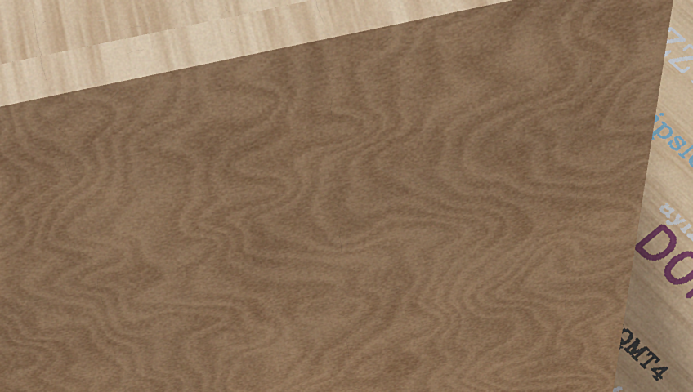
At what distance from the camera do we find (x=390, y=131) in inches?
21.97

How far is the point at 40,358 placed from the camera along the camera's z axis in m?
0.616

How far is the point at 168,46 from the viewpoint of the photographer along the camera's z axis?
519 mm

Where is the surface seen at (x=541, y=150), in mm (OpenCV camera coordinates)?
(47, -11, 581)

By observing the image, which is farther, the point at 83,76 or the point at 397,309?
the point at 397,309

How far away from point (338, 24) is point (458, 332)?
0.522 feet

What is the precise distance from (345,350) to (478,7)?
0.156 meters

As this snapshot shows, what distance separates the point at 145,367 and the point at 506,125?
127 millimetres

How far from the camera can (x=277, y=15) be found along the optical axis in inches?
20.54

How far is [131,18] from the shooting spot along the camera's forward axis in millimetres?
523

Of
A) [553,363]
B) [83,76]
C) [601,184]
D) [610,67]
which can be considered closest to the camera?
[83,76]

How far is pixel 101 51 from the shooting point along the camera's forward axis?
51.9 cm

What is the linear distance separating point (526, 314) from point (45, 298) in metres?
0.140

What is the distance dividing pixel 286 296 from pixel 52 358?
0.201ft

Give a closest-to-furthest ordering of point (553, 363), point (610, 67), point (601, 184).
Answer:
point (610, 67), point (601, 184), point (553, 363)

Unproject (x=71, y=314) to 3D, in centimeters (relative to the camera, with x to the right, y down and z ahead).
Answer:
(-6.8, 2.9, 59.9)

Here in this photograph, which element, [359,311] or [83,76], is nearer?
[83,76]

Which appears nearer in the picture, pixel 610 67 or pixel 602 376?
pixel 610 67

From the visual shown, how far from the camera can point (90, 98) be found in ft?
1.699

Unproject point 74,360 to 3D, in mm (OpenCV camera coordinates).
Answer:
(-69, 42, 621)

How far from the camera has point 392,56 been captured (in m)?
0.531

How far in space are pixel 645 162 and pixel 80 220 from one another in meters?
0.140

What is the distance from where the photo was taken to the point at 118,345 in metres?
0.619
